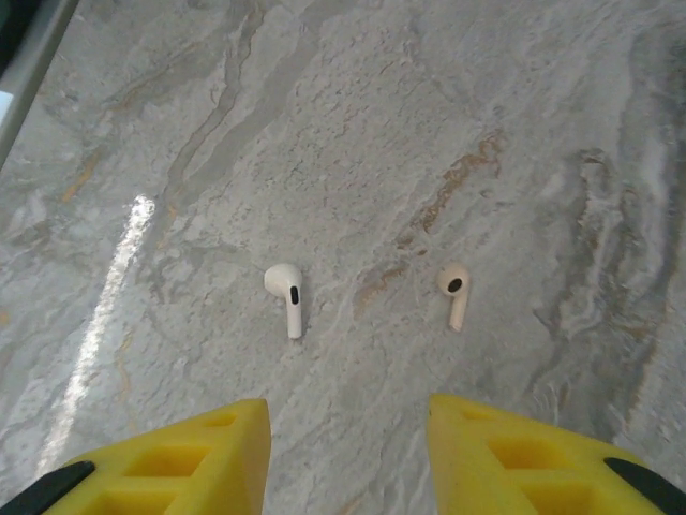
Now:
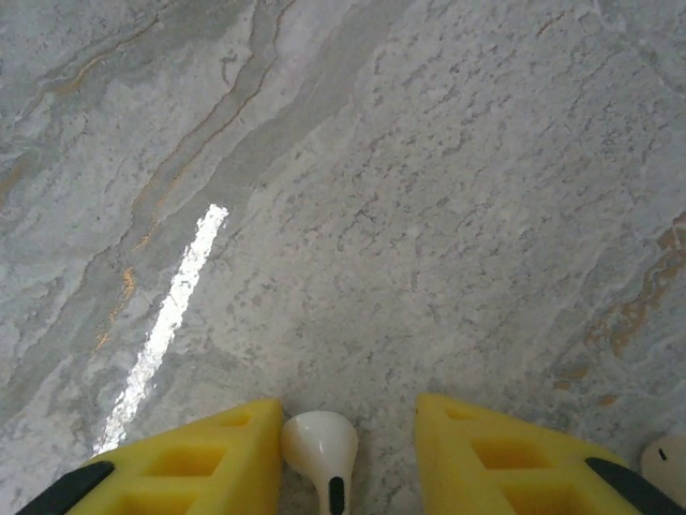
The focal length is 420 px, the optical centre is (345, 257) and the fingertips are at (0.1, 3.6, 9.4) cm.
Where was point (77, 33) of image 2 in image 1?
[121, 76]
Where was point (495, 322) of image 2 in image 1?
[367, 219]
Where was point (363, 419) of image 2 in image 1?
[304, 271]
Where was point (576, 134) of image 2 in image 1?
[402, 125]
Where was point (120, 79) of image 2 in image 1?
[151, 102]
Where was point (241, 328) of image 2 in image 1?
[237, 232]
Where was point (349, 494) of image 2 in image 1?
[300, 295]
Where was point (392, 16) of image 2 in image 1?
[303, 64]
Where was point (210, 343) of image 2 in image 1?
[221, 240]
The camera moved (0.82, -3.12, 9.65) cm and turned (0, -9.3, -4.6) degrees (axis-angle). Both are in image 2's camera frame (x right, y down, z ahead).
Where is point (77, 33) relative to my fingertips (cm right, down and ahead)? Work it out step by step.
In image 1: (121, 76)
Lens distortion: small
Corrected for the turn = (121, 76) rotated by (0, 9.3, 4.6) degrees = (216, 74)
Parallax in x = 216 - 77 = 139 px
Pixels from centre = 216 - 345 = -129 px
Depth = (focal length · move right - pixels from centre · move ahead) / parallax = (420 · 0.82 - (-129) · 9.65) / 139 = (344.4 - (-1244.85)) / 139 = 1589.25 / 139 = 11.4 cm
Right of the camera = (x - centre x) · depth / focal length = (77 - 345) · 11.4 / 420 = -7.3 cm
Down from the camera = (y - centre y) · depth / focal length = (33 - 257) · 11.4 / 420 = -6.1 cm
Offset = (right, down, depth) - fingertips = (-7.3, -6.1, 11.4) - (0.1, 3.6, 9.4) = (-7.4, -9.7, 2.0) cm
If I closed now, would that point be between the fingertips? no
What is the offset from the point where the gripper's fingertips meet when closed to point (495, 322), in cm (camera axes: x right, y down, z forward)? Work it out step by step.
In image 1: (367, 219)
Lens distortion: small
Corrected for the turn = (367, 219) rotated by (0, 9.3, 4.6) degrees = (440, 223)
Parallax in y = 223 - 322 = -99 px
Pixels from centre = 223 - 257 = -34 px
Depth = (focal length · move down - pixels from centre · move ahead) / parallax = (420 · (-3.12) - (-34) · 9.65) / (-99) = (-1310.4 - (-328.1)) / (-99) = -982.3 / (-99) = 9.9 cm
Right of the camera = (x - centre x) · depth / focal length = (495 - 345) · 9.9 / 420 = 3.5 cm
Down from the camera = (y - centre y) · depth / focal length = (322 - 257) · 9.9 / 420 = 1.5 cm
Offset = (right, down, depth) - fingertips = (3.5, 1.5, 9.9) - (0.1, 3.6, 9.4) = (3.4, -2.1, 0.5) cm
If I closed now, would that point be between the fingertips? maybe
